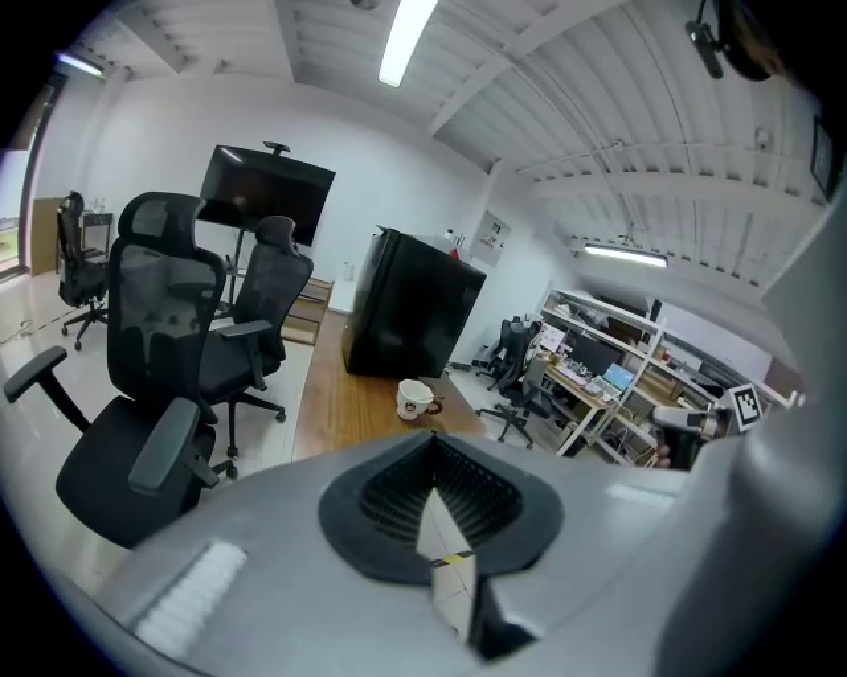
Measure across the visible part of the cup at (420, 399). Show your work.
True span ≈ 10.7 cm
Opposite edges: (397, 399), (434, 399)
Apparent span = 434 - 397 = 37 px
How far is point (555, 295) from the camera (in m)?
3.297
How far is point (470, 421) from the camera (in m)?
0.669
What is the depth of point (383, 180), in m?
1.745
